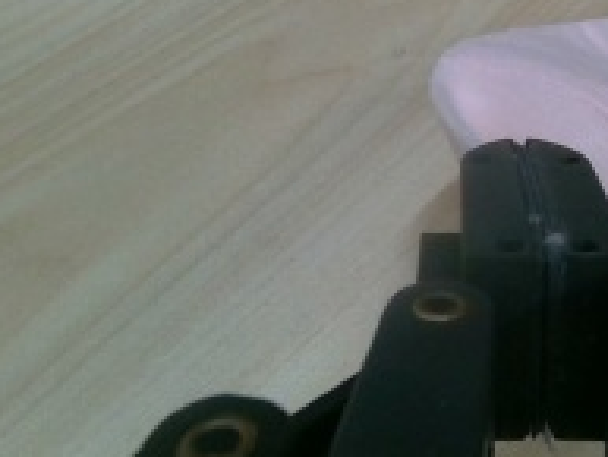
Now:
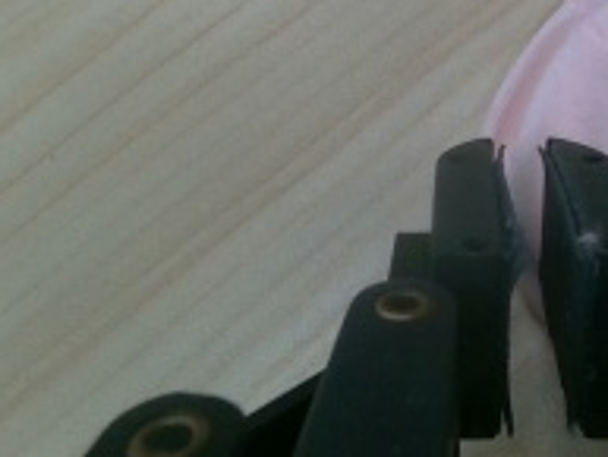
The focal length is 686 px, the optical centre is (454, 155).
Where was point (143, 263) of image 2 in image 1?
out of view
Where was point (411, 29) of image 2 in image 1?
out of view
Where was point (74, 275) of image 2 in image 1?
out of view
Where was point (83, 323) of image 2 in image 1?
out of view
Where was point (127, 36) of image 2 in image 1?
out of view
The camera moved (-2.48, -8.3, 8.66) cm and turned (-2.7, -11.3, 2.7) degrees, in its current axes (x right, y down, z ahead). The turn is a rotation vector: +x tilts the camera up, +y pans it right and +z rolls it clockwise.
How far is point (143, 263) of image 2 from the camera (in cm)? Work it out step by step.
Match in image 1: out of view, so can't triangulate
Depth ≈ 12.4 cm
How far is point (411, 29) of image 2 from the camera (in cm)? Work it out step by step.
Match in image 1: out of view, so can't triangulate
Depth ≈ 14.0 cm
